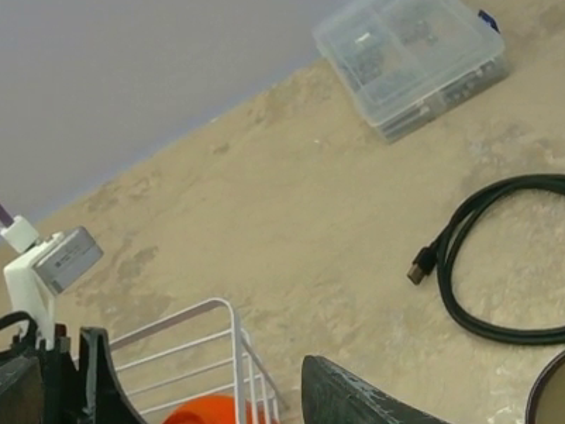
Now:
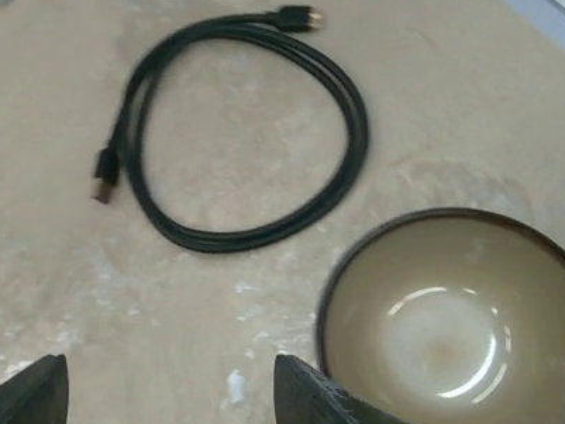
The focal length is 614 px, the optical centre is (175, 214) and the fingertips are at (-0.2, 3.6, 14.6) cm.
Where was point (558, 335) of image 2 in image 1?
out of view
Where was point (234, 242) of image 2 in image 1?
[506, 336]
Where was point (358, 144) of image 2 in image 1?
out of view
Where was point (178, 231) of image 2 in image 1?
[463, 317]
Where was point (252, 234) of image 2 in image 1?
[523, 334]
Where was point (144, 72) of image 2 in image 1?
[476, 203]
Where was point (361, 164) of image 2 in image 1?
out of view
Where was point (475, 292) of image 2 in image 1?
out of view
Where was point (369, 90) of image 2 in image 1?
out of view
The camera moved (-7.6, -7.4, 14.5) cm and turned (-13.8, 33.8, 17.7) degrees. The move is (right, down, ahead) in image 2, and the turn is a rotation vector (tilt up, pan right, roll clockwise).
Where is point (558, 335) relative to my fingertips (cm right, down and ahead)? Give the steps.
Match in image 1: out of view, so can't triangulate
Depth ≈ 25.4 cm
Right of the camera ≈ 16.1 cm
Down from the camera ≈ 5.1 cm
Offset = (right, down, depth) − fingertips = (16.1, 5.1, 25.4) − (-0.2, 3.6, 14.6) = (16.3, 1.5, 10.8) cm
Between the fingers? no
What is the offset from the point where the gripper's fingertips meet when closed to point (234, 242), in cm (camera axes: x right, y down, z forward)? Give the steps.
Match in image 1: (506, 336)
Lens distortion: small
Without the rotation = (506, 336) rotated by (13.8, -33.8, -17.7) degrees = (116, 139)
Shift in x = 116 − 234 = -118 px
Pixels from centre = 116 − 175 = -59 px
Depth = (focal length × move right − pixels from centre × move ahead) / shift = (614 × (-7.6) − (-59) × 14.5) / (-118) = (-4666.4 − (-855.5)) / (-118) = -3810.9 / (-118) = 32.3 cm
Right of the camera = (x − centre x) × depth / focal length = (234 − 175) × 32.3 / 614 = 3.1 cm
Down from the camera = (y − centre y) × depth / focal length = (242 − 214) × 32.3 / 614 = 1.5 cm
Offset = (right, down, depth) − fingertips = (3.1, 1.5, 32.3) − (-0.2, 3.6, 14.6) = (3.3, -2.1, 17.7) cm
Between the fingers? no
